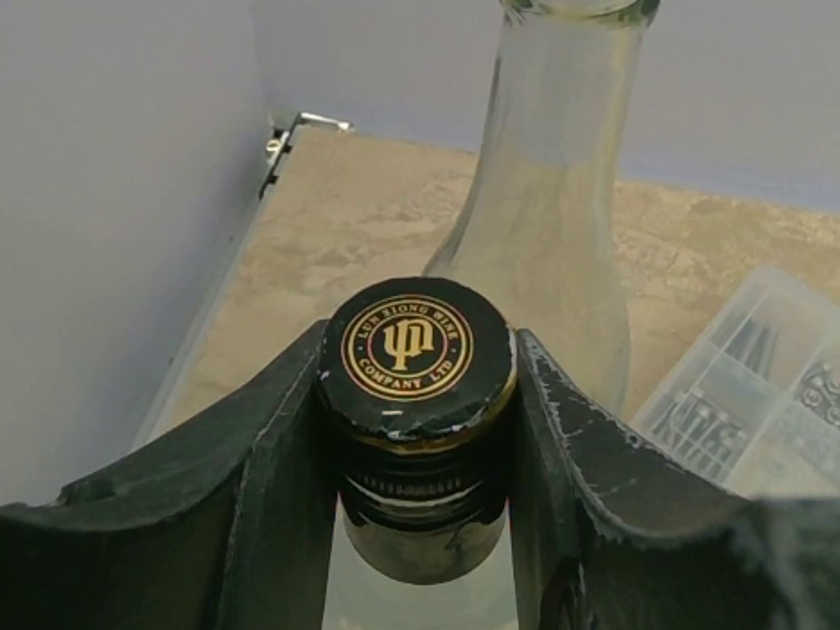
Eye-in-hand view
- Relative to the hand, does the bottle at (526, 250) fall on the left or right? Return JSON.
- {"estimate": "right"}
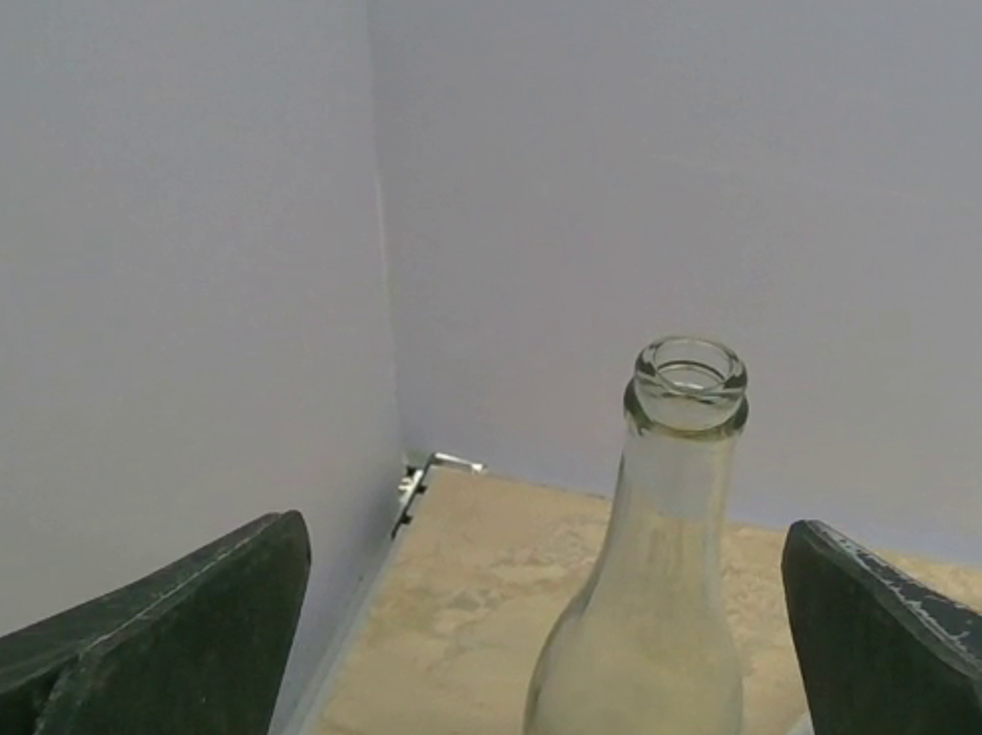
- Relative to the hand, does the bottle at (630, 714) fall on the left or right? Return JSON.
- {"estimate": "right"}
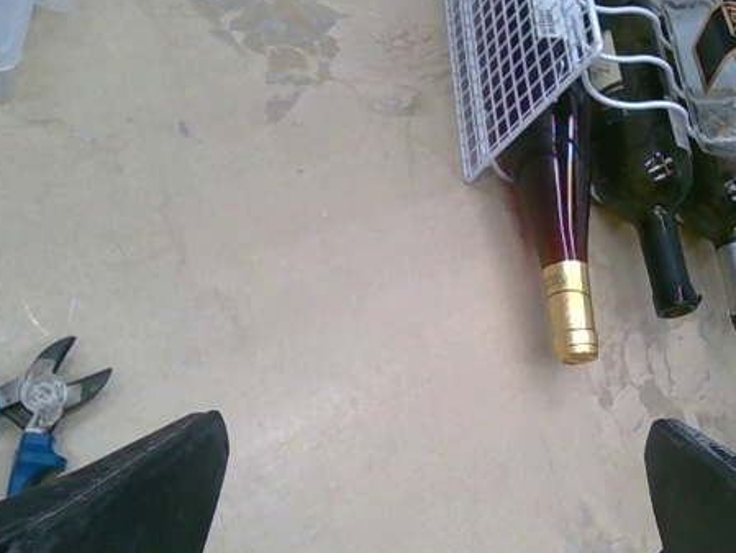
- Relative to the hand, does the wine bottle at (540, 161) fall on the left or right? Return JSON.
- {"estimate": "right"}
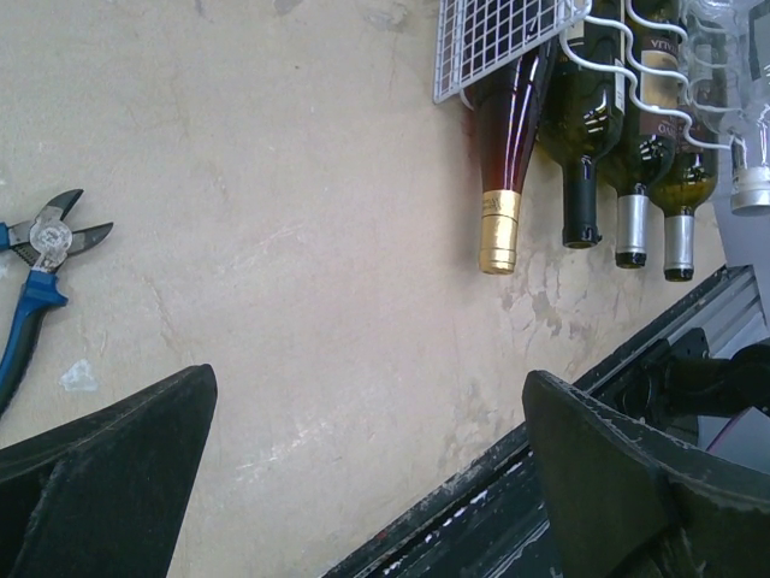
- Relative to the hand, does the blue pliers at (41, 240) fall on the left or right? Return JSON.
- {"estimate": "left"}
